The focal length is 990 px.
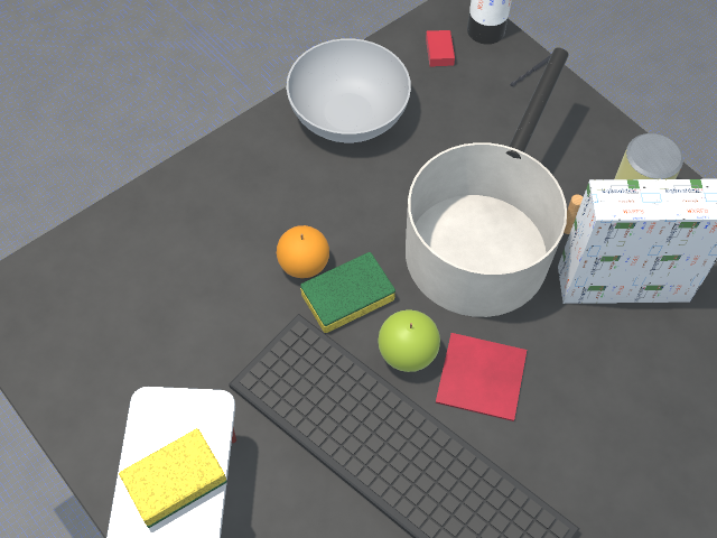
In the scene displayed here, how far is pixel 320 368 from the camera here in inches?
48.43

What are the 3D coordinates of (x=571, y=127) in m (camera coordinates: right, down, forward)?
(0.314, -0.209, 1.451)

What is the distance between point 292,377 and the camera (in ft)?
4.014

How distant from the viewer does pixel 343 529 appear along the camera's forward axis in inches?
45.08

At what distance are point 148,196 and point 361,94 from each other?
0.350 m

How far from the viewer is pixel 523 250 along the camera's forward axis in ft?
4.387

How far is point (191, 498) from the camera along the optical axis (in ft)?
3.395

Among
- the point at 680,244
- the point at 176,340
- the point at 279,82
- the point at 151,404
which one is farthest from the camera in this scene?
the point at 279,82

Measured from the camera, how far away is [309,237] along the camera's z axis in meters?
1.273

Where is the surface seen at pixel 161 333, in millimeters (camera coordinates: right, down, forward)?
(-253, 83, 1271)

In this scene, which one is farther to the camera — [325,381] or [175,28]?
[175,28]

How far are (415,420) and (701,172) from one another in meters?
1.537

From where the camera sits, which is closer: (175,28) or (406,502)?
(406,502)

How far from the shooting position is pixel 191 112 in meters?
2.522

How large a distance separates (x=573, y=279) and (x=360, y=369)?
292mm

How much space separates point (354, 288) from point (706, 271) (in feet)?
1.455

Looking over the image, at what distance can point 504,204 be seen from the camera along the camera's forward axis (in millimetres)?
1375
